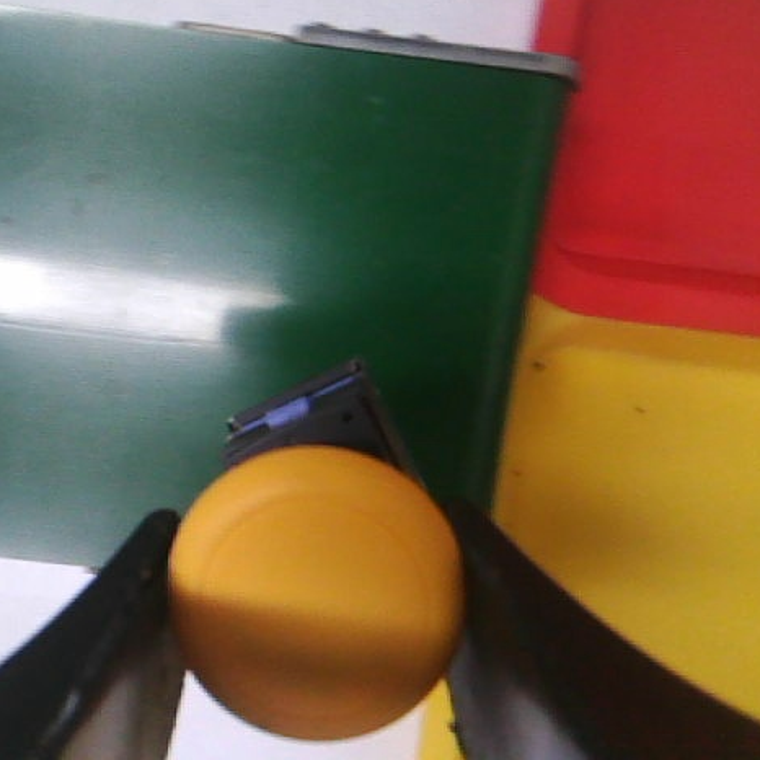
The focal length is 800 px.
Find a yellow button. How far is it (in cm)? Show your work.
Position in the image: (315, 573)
Edge pixels: (172, 592), (462, 592)
Size in the image = 462 - 172 = 290 px
Physical size ≈ 3.5 cm
Depth = focal length × physical size / size in the image = 800 × 3.5 / 290 = 9.7 cm
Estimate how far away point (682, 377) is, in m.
0.287
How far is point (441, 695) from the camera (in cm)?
27.4
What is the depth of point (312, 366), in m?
0.220
